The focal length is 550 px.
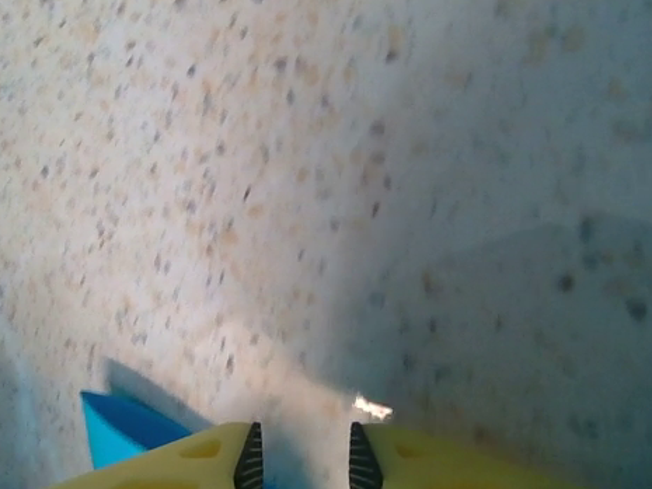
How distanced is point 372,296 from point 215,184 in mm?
39

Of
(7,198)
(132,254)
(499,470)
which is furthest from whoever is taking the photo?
(7,198)

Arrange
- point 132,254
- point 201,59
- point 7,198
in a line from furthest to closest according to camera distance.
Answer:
1. point 7,198
2. point 132,254
3. point 201,59

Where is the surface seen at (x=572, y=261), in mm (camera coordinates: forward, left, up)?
(71, -31, -2)

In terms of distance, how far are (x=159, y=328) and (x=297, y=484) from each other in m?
0.048

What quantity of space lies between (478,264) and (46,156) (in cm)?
11.8

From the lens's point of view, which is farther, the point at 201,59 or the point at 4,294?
the point at 4,294

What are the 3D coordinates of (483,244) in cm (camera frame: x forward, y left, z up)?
(7.8, -2.2, 0.0)

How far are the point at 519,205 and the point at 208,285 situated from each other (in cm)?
6.7

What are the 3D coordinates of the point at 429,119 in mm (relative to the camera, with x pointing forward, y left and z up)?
(78, -14, 18)

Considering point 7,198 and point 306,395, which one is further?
point 7,198

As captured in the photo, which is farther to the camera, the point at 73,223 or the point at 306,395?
the point at 73,223

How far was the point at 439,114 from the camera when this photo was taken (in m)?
0.077

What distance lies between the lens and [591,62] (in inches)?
2.56

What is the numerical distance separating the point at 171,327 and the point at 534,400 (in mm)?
81

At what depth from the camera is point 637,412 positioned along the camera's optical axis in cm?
7.1

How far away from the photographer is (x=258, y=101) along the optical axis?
9.5 centimetres

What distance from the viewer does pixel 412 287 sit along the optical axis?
86mm

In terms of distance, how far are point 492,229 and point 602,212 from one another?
1.4 cm

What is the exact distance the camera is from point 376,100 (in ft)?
0.269

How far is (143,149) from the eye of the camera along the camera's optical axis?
117mm

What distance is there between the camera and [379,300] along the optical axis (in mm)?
90

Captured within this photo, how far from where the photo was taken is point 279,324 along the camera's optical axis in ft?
0.345
